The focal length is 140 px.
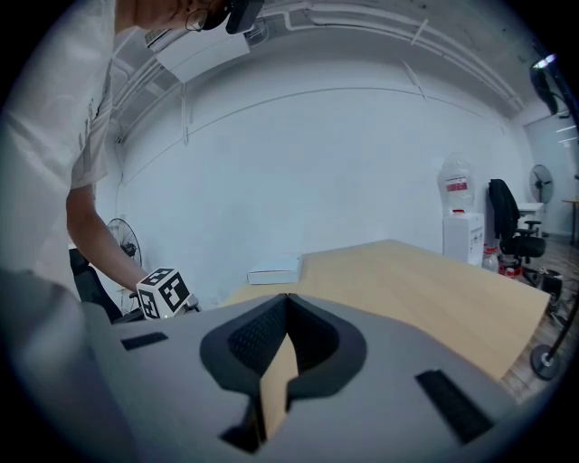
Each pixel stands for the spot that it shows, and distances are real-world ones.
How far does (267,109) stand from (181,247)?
158.1cm

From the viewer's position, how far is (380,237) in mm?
962

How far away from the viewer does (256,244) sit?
1.09 metres

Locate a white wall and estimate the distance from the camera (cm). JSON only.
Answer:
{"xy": [362, 164], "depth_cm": 94.0}

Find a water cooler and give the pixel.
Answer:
[457,212]

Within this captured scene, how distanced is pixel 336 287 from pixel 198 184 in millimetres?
1376

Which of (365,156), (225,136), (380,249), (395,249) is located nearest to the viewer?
(395,249)

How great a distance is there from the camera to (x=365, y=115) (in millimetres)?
893

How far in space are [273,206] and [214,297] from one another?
1.09m

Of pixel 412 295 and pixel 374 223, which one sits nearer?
pixel 412 295

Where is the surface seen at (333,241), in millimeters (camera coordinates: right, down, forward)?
(320, 109, 1011)

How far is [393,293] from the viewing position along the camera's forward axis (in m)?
0.34

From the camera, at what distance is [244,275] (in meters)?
1.12

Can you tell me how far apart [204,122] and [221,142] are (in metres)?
0.41

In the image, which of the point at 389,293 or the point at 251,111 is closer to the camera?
the point at 389,293

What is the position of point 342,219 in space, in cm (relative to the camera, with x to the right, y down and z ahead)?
(38.5, -6.2, 99.1)

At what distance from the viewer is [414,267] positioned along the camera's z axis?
0.43 m

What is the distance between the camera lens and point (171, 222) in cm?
119.0

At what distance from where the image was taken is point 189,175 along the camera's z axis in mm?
1124
